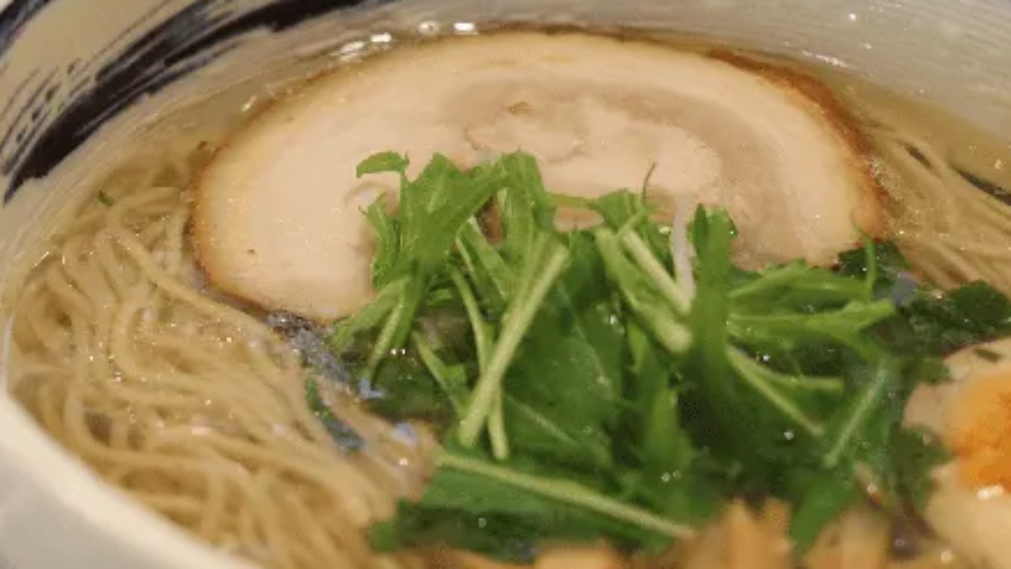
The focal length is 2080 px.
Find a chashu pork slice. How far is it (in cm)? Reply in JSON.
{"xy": [542, 116], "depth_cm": 32.2}
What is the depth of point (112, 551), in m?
0.213
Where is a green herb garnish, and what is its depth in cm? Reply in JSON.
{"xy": [635, 361], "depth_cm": 26.3}
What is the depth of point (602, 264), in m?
0.273
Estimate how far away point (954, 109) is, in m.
0.322
